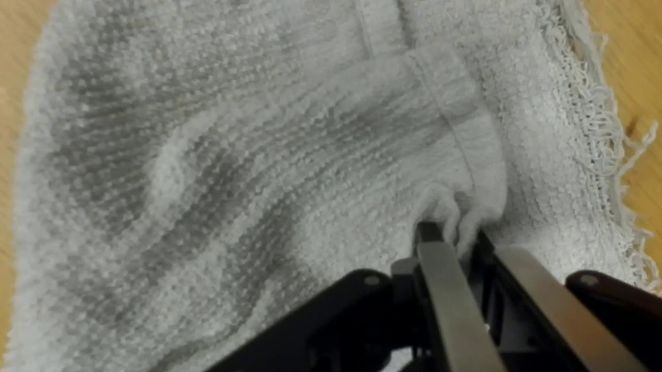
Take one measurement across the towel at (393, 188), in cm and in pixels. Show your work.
True size ≈ 21.4 cm
Endpoints: (14, 188), (626, 188)
Apparent size = 626 - 14 = 612 px
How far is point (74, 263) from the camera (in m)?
0.14
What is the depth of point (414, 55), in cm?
16.2
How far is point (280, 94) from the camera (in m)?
0.16
